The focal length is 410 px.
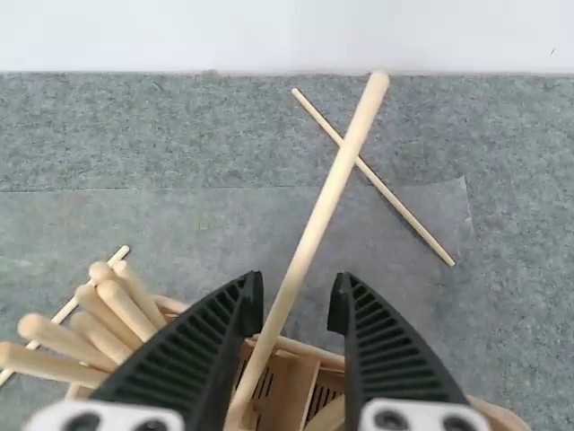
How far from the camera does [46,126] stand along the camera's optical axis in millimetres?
337

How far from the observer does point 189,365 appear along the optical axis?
0.303ft

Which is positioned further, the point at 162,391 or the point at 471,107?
the point at 471,107

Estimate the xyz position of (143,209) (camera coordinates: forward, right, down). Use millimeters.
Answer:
(314, -108, -2)

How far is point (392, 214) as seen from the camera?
0.319 m

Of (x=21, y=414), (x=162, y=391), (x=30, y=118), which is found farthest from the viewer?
(x=30, y=118)

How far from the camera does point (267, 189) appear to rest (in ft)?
1.056

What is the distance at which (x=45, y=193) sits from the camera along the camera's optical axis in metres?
0.319

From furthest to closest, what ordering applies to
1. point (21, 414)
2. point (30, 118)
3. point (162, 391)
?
point (30, 118) → point (21, 414) → point (162, 391)

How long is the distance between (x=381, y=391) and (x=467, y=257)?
0.830 ft

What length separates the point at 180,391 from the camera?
8.4cm

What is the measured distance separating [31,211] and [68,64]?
0.131 meters

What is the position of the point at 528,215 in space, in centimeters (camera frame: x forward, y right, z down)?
(31.9, 19.1, 0.2)

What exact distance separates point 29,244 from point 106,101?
13.0 centimetres

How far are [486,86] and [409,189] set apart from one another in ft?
0.401

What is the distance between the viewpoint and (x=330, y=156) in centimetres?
33.2

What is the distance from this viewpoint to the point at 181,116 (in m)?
0.340

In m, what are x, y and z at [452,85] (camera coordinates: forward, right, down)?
(0.355, 0.147, -0.110)

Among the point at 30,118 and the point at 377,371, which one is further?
the point at 30,118

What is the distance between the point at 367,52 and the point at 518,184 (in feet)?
0.541

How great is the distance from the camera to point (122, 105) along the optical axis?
0.343m

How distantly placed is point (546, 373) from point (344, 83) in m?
0.267

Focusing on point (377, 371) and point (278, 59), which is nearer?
point (377, 371)
